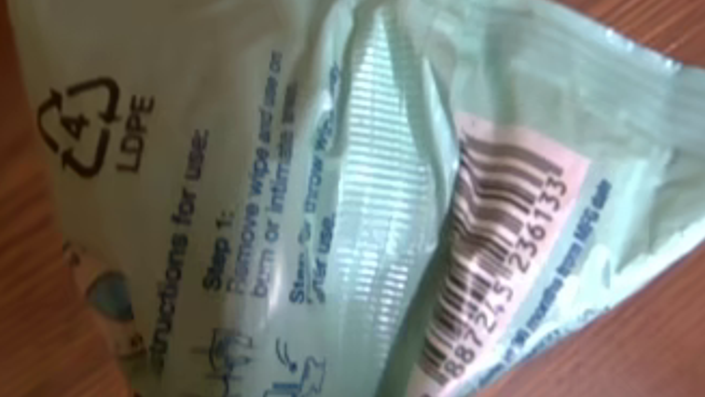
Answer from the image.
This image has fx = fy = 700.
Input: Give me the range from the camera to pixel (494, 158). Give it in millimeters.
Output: Approximately 74 mm.
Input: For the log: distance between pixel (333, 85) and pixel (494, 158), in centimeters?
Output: Straight line: 1.9 cm.
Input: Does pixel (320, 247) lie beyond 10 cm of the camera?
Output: No
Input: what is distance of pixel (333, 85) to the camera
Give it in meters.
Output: It's 0.068 m away.
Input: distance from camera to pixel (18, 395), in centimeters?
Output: Close to 22.0 cm.
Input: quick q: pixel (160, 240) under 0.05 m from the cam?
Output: No
